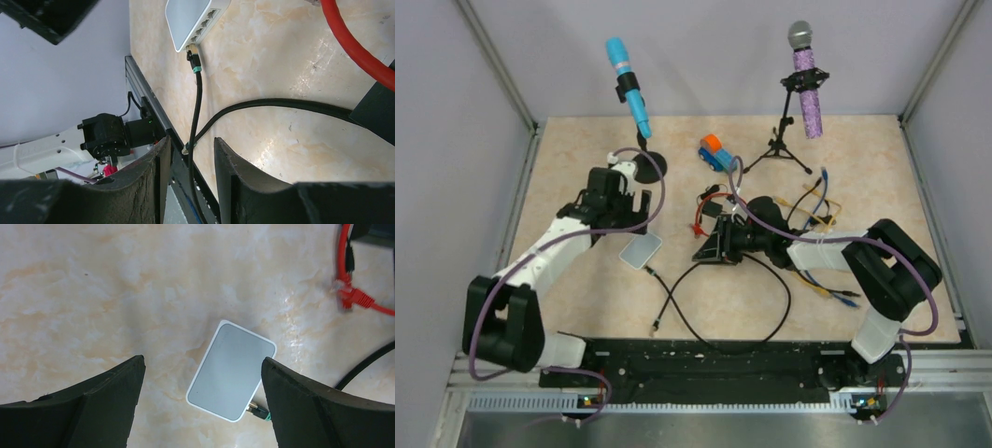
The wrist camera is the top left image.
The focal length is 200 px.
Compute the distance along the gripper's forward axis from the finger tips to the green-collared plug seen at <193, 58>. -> about 5 inches
